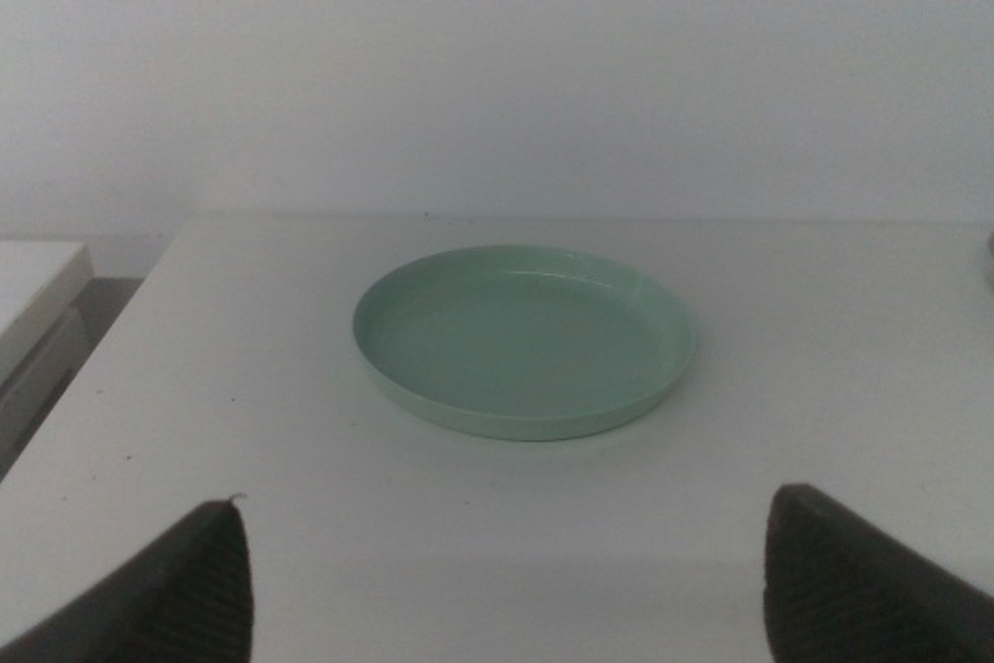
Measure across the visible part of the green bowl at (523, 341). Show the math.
True size: about 18.4 cm
Edges: (356, 343), (695, 343)
Size in pixels = 695 - 356 = 339 px
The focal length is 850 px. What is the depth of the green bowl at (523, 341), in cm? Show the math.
Depth = focal length * true size / size in pixels = 850 * 18.4 / 339 = 46.1 cm
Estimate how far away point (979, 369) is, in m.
0.458
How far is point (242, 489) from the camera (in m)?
0.373
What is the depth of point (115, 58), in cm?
57.4
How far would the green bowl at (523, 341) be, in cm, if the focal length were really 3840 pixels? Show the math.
Depth = focal length * true size / size in pixels = 3840 * 18.4 / 339 = 208.4 cm
